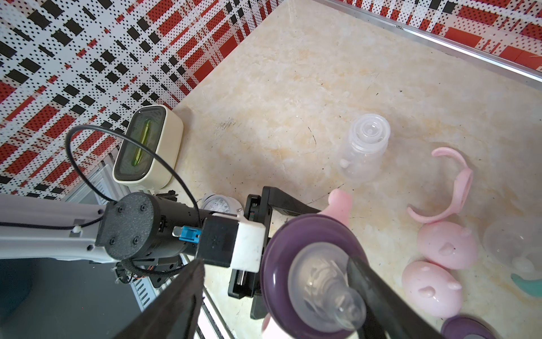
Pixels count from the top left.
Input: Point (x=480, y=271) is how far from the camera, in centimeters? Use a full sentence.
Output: The distance from the camera to point (x=480, y=271) is 29.6 cm.
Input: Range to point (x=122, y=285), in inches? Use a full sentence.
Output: The distance between the lens and point (x=122, y=285) is 16.6 in.
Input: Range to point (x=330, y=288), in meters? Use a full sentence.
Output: In camera coordinates, point (x=330, y=288) has a depth of 0.094 m.
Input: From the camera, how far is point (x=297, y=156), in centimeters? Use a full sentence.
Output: Point (x=297, y=156) is at a depth of 42.9 cm.
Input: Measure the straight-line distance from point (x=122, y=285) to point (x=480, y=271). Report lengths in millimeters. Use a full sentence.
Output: The straight-line distance between point (x=122, y=285) and point (x=480, y=271) is 676 mm.
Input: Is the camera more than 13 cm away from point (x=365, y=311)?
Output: no
